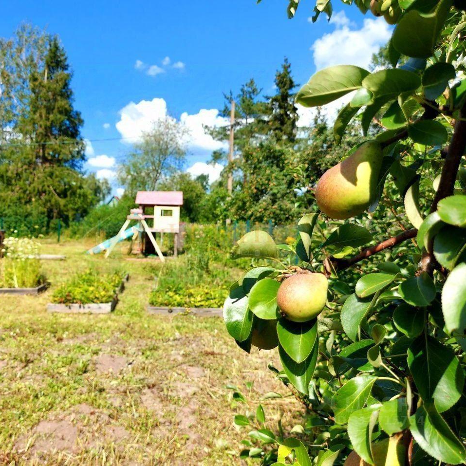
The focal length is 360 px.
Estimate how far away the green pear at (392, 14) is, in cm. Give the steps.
Edges: (400, 7), (386, 22)
Real size ≈ 3.7 cm
Size in the image = √((400 - 386)² + (22 - 7)²) = 21 px
Depth = focal length × real size / size in the image = 360 × 3.7 / 21 = 63.4 cm
